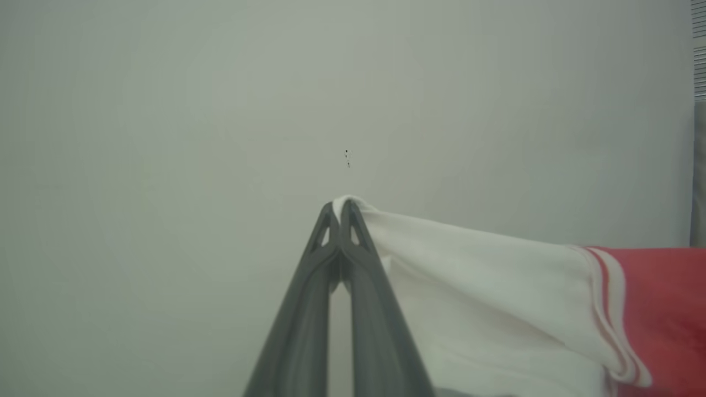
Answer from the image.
the pale wall @ (166, 138) range from camera (centimetres)	45.7
the surface at (340, 60) camera distance (centimetres)	51.4
relative depth the surface at (649, 209) wrt the surface at (150, 108) (centimetres)	28.9
the surface at (556, 33) z distance from camera (centimetres)	59.5
